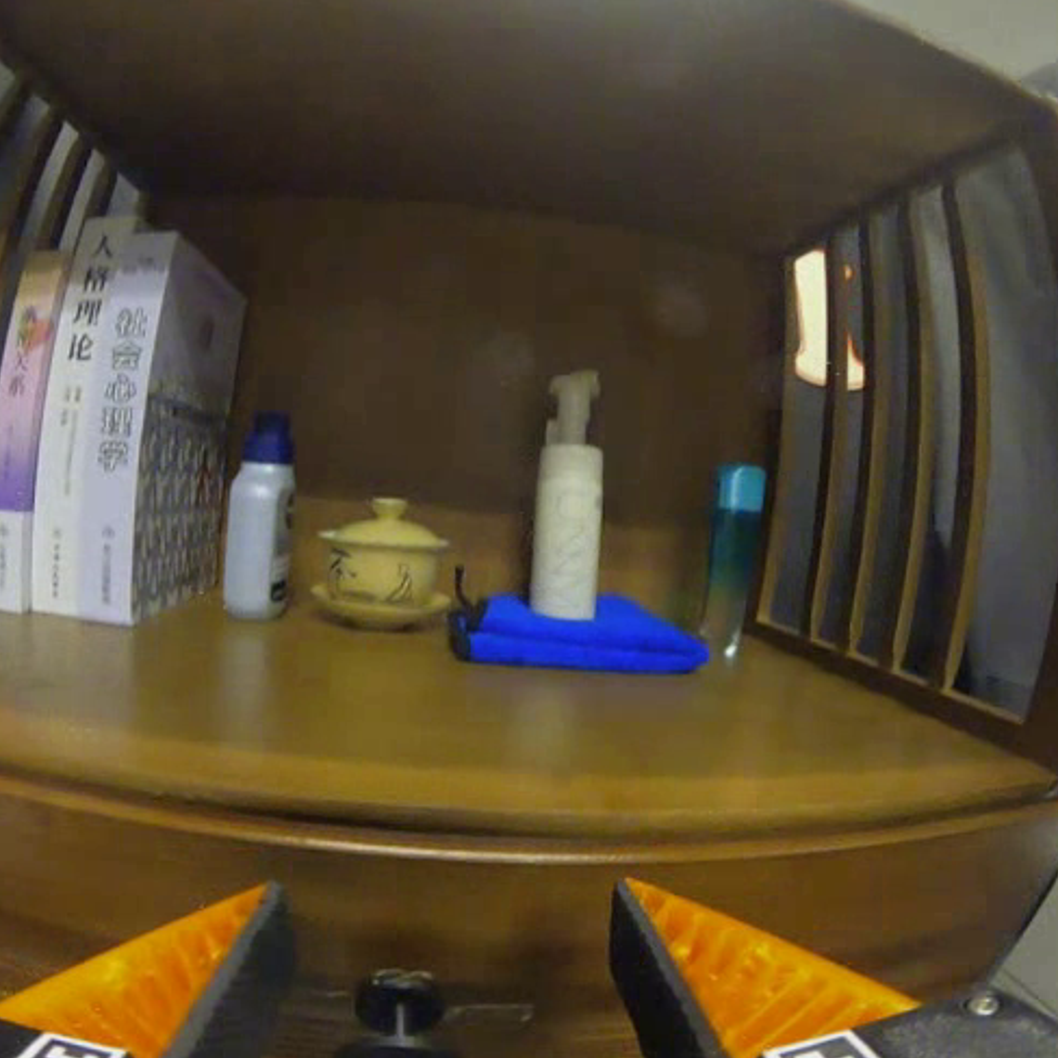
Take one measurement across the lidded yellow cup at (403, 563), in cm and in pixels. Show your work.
Physical span ≈ 7.7 cm
Endpoints: (321, 563), (449, 563)
Span in pixels = 449 − 321 = 128 px
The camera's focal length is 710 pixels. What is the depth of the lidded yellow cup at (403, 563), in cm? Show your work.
Depth = focal length × physical span ÷ span in pixels = 710 × 7.7 ÷ 128 = 42.7 cm
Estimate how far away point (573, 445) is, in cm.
45.9
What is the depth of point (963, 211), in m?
0.26
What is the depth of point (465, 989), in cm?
17.9
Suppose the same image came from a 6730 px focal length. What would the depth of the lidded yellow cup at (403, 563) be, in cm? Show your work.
Depth = focal length × physical span ÷ span in pixels = 6730 × 7.7 ÷ 128 = 404.9 cm
